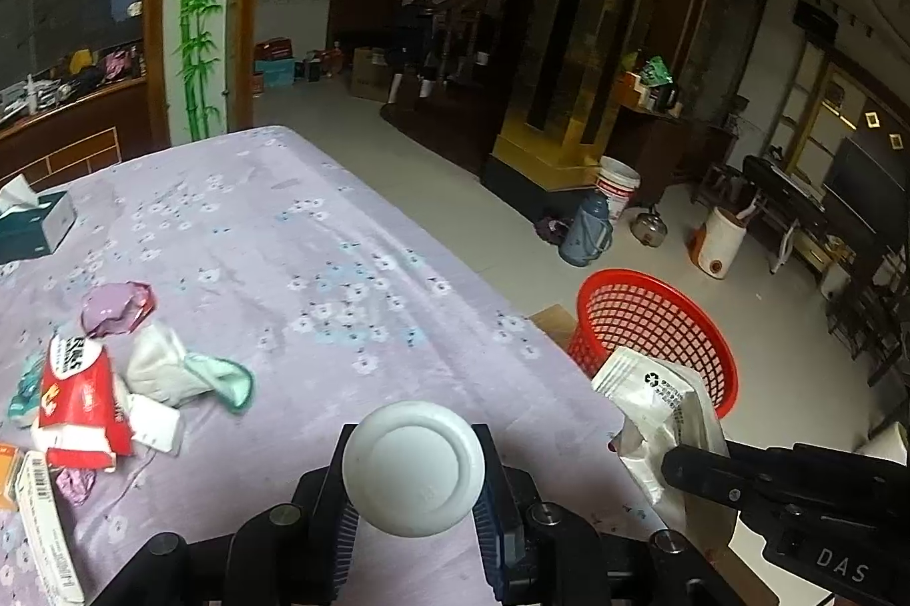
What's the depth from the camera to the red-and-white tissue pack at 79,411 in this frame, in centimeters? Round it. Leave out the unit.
19
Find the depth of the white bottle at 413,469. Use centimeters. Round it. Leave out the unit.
8
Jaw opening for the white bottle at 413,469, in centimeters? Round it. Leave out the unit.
3
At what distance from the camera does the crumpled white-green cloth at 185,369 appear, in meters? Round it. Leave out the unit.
0.23
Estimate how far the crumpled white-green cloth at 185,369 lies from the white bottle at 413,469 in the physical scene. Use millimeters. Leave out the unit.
215
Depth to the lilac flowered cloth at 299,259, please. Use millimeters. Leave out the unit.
415
